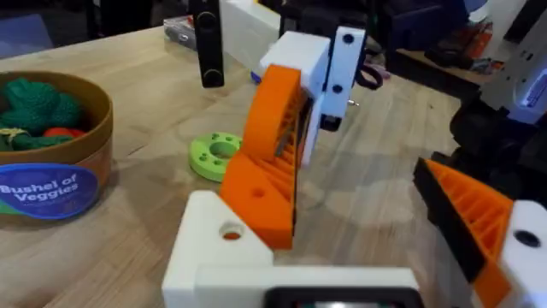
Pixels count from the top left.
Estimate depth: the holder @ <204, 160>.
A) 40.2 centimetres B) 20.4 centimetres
A

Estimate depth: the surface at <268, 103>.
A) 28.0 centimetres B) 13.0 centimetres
B

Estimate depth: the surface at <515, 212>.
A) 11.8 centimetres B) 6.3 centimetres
A

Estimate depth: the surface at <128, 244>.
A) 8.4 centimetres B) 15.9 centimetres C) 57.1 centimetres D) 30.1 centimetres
D

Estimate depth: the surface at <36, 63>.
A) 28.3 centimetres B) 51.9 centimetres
B

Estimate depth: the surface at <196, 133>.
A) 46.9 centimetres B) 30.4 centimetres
A

